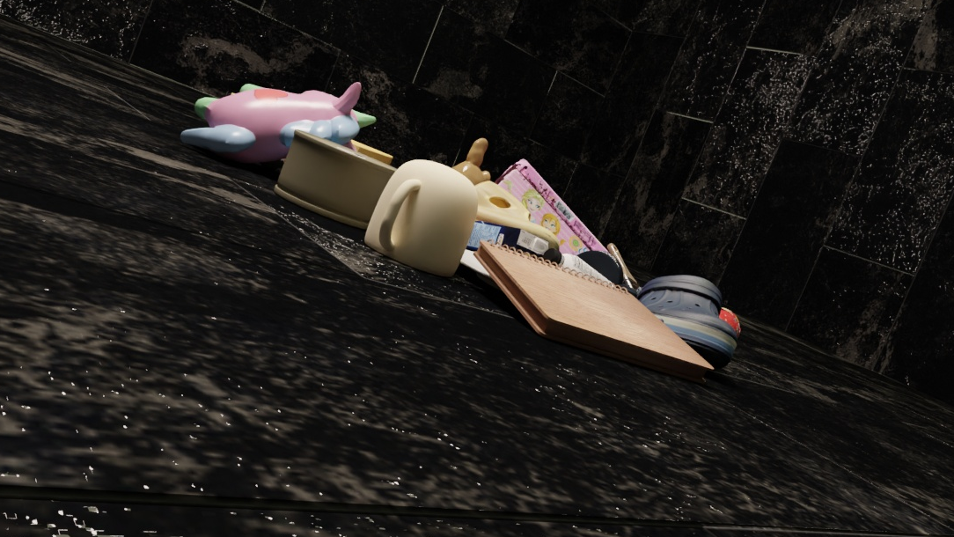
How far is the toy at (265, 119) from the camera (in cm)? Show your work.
Edges: (185, 130), (368, 125)
Physical size across the view ≈ 23.4 cm
Size in the image = √((368 - 185)² + (130 - 125)²) = 183 px
Focal length ≈ 810 px
Distance from the camera = focal length × physical size / size in the image = 810 × 23.4 / 183 = 103.6 cm
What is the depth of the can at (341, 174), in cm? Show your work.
Edges: (284, 161), (379, 196)
Physical size across the view ≈ 11.6 cm
Size in the image = √((379 - 284)² + (196 - 161)²) = 101 px
Distance from the camera = focal length × physical size / size in the image = 810 × 11.6 / 101 = 93.0 cm
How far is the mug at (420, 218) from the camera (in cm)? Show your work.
Edges: (445, 165), (407, 266)
Physical size across the view ≈ 10.5 cm
Size in the image = √((445 - 407)² + (266 - 165)²) = 108 px
Distance from the camera = focal length × physical size / size in the image = 810 × 10.5 / 108 = 78.8 cm
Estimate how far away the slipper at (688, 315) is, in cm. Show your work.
Edges: (646, 282), (731, 359)
Physical size across the view ≈ 13.6 cm
Size in the image = √((731 - 646)² + (359 - 282)²) = 115 px
Distance from the camera = focal length × physical size / size in the image = 810 × 13.6 / 115 = 95.8 cm
